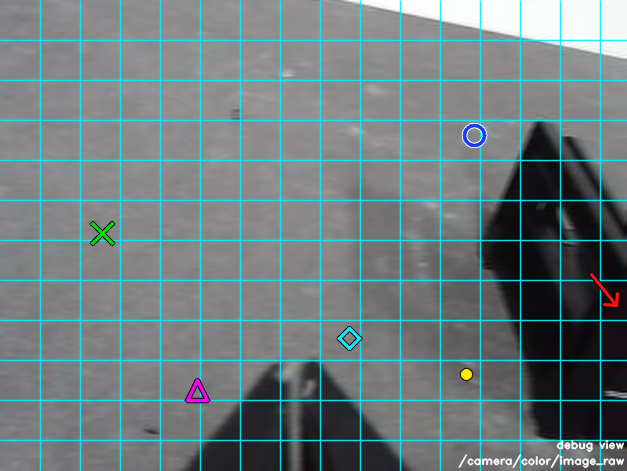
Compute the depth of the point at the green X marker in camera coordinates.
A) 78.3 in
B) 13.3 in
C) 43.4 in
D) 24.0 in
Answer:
B)
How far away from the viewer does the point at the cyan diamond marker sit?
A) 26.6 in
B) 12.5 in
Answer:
B)
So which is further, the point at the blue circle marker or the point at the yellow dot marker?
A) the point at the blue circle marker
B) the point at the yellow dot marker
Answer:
A)
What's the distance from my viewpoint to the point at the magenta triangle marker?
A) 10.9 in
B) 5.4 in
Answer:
A)
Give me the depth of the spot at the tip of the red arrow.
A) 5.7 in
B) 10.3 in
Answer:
B)
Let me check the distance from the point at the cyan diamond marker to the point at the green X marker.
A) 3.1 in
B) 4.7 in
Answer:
B)
